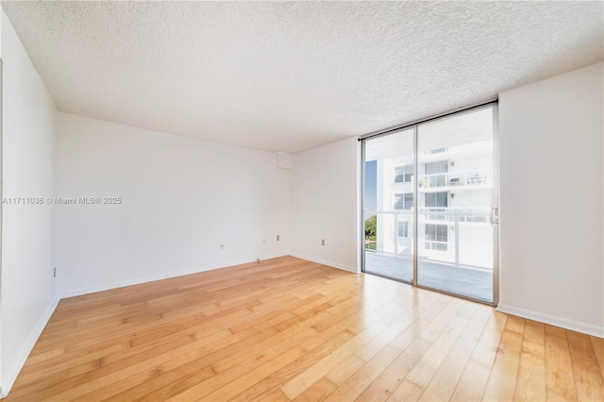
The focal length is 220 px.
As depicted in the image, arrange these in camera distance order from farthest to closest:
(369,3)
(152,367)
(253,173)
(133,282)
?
1. (253,173)
2. (133,282)
3. (152,367)
4. (369,3)

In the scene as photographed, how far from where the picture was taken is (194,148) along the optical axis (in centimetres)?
390

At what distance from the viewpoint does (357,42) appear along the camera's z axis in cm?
166

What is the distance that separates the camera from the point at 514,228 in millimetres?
2324

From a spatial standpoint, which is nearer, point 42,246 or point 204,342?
point 204,342

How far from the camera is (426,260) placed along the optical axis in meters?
4.37

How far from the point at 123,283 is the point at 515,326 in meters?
4.66

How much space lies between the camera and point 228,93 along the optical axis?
241 centimetres

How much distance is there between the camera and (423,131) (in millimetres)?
3443

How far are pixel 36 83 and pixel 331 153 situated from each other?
3773 mm

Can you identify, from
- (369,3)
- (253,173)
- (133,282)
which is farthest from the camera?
(253,173)

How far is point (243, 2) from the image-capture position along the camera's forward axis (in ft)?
4.35

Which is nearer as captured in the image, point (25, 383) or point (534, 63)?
point (25, 383)

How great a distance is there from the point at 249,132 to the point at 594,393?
4.18 meters

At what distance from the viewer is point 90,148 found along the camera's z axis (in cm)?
300

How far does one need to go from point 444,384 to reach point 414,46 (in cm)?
235

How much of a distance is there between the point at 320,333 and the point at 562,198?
8.38 ft

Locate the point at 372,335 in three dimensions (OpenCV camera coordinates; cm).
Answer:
(62, 118, 197)

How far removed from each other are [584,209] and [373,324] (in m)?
2.13

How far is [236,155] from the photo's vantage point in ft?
14.5

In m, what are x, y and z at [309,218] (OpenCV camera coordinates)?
(0.15, 0.37, 4.77)

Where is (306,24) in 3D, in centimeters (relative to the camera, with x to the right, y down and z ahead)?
(3, -118, 149)

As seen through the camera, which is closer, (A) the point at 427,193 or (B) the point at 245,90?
(B) the point at 245,90
